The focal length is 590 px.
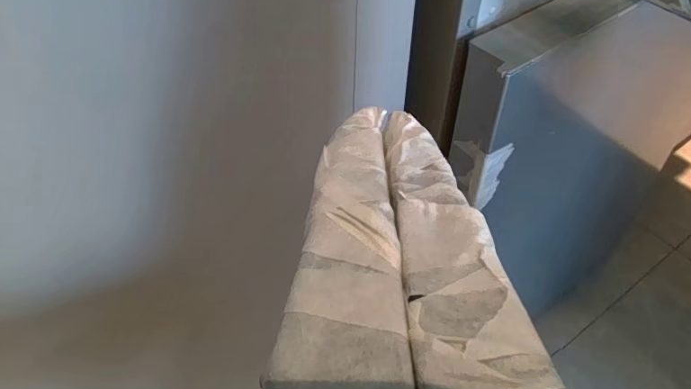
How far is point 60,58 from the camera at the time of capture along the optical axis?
1.081ft

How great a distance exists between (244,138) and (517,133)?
0.927 ft

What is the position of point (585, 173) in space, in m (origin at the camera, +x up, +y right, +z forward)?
(0.030, 0.327, 0.816)

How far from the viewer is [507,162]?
0.621 meters

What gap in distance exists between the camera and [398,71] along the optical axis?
0.547 m

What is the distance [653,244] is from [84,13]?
1.362 metres

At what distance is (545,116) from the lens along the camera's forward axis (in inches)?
24.11

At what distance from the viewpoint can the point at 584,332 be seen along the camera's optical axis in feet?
4.001

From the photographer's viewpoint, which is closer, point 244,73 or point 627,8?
point 244,73

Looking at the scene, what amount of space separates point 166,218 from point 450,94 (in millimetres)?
296

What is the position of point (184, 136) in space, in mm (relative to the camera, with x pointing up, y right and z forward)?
(43, -119, 426)

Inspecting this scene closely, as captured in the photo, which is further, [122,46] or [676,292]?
[676,292]

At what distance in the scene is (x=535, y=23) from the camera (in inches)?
22.15

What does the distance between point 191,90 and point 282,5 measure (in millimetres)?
87

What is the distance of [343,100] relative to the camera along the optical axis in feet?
1.698

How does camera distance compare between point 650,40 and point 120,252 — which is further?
point 650,40

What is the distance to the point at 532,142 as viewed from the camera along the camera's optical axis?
0.629 m

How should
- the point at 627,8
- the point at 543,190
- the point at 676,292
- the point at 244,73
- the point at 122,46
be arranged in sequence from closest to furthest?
the point at 122,46
the point at 244,73
the point at 627,8
the point at 543,190
the point at 676,292

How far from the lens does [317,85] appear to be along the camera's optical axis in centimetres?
48.3

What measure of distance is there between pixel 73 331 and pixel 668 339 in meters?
1.149

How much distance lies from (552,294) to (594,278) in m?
0.205

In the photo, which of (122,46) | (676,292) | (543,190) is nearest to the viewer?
(122,46)

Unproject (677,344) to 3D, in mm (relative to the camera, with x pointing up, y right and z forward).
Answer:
(-298, 662, 1207)
